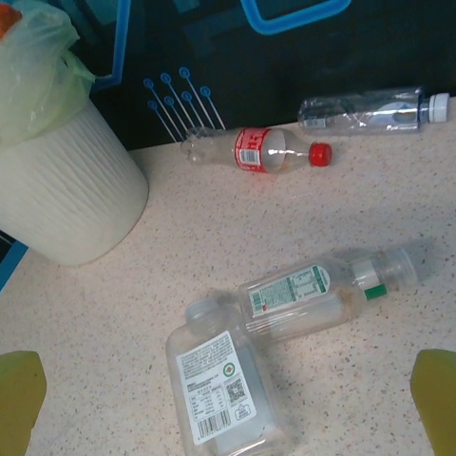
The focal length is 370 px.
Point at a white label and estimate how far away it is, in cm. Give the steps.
Location: (214, 384)
Opposite edges: (198, 346), (226, 430)
Span in pixels = √((226 - 198)² + (430 - 346)²) = 89 px
Physical span ≈ 8.0 cm
Depth = focal length × physical span / span in pixels = 370 × 8.0 / 89 = 33.3 cm
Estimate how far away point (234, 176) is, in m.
0.572
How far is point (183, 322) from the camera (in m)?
0.450
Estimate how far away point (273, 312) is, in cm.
34.2
